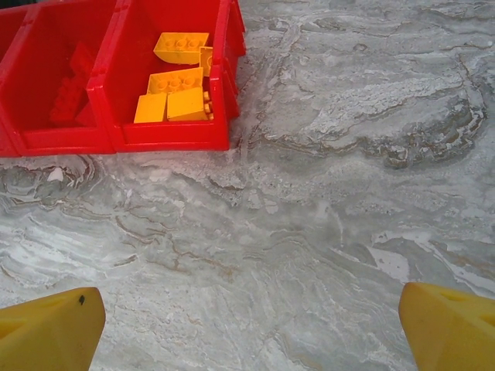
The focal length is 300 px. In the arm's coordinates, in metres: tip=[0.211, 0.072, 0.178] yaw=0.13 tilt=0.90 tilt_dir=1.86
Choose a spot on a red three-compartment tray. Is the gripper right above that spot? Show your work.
Red three-compartment tray: at (78, 62)
Spot straight below the gripper: (294, 315)
Error right in the picture: about -0.248 m
Error up in the picture: about 0.304 m
Picture right, in the arm's axes = (cos(yaw), sin(yaw)) = (cos(0.13), sin(0.13)) = (0.992, 0.130)
Picture up, in the arm's axes = (-sin(yaw), cos(yaw)) = (-0.130, 0.992)
Move = error right * picture right + error up * picture up = -0.248 * (0.992, 0.130) + 0.304 * (-0.130, 0.992) = (-0.286, 0.269) m
New position = tip + move = (0.211, 0.072) + (-0.286, 0.269) = (-0.075, 0.341) m
Distance to move = sqrt((-0.286)^2 + 0.269^2) = 0.393 m
Lined up (within 0.02 m)? 0.393 >= 0.02, so no
